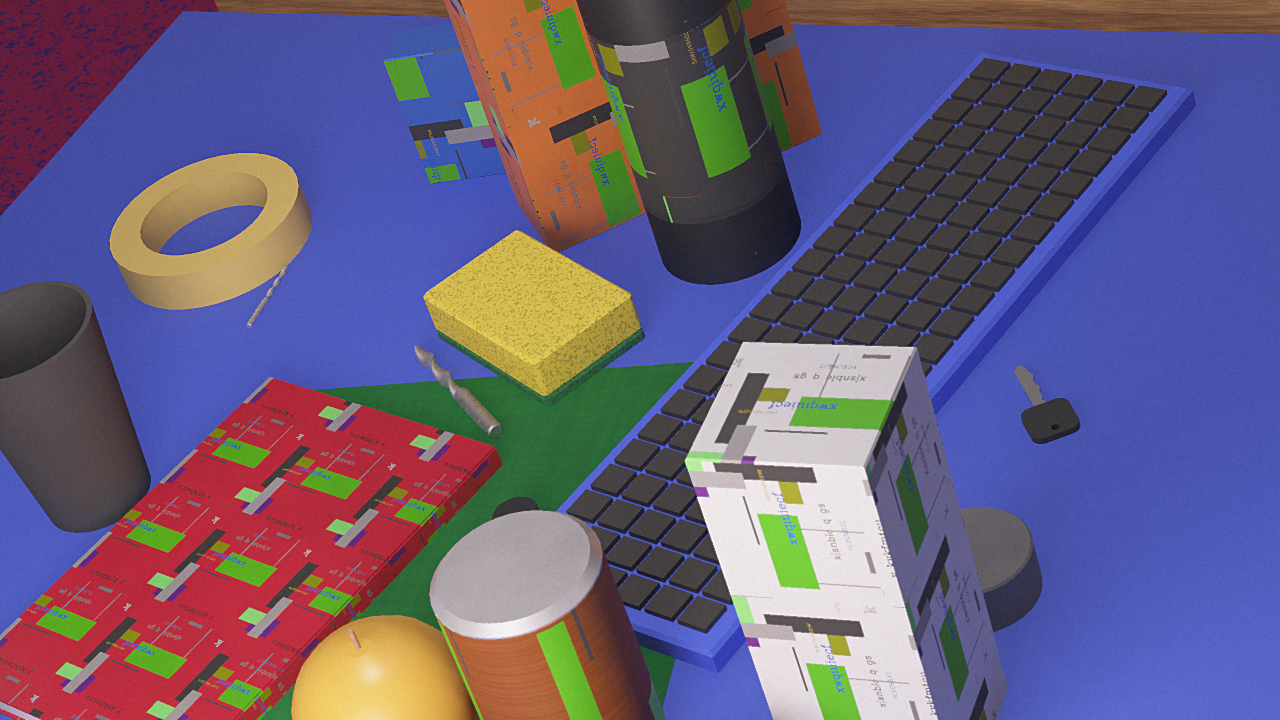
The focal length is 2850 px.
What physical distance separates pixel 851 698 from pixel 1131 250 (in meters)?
0.37

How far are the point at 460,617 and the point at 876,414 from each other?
205 millimetres

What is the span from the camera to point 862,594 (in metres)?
1.08

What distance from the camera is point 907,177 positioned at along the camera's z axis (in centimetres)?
146.8

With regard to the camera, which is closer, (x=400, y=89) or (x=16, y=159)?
(x=400, y=89)

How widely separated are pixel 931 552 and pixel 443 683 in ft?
0.75

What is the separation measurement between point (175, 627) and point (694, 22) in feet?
1.25

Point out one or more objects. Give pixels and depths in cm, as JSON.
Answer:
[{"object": "sponge", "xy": [534, 317], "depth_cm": 143.5}, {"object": "box", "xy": [845, 537], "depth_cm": 106.3}]

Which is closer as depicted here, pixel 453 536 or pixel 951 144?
pixel 453 536

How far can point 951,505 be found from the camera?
3.681 ft

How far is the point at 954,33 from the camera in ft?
5.21

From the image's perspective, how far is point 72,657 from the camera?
1.35 meters

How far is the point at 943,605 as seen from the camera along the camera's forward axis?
1.12m

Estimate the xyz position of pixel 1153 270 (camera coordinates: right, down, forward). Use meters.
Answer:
(0.249, -0.043, 1.382)

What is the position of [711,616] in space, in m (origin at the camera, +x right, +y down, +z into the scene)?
(0.031, 0.113, 1.251)

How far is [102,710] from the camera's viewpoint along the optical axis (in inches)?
51.92

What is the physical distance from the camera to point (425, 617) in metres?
1.33

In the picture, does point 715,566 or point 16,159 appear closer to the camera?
point 715,566
